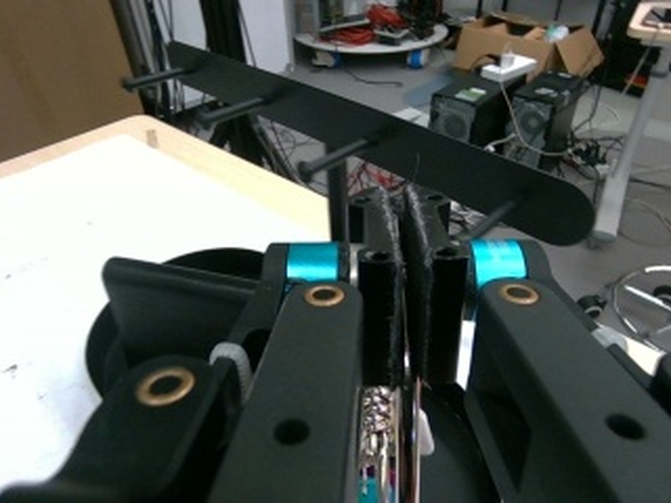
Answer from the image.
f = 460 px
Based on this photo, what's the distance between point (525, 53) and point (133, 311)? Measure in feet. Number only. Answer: 7.6
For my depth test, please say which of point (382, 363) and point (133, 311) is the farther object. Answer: point (133, 311)
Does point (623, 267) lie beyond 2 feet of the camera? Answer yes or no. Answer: Yes
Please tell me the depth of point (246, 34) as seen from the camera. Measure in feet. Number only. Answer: 4.2
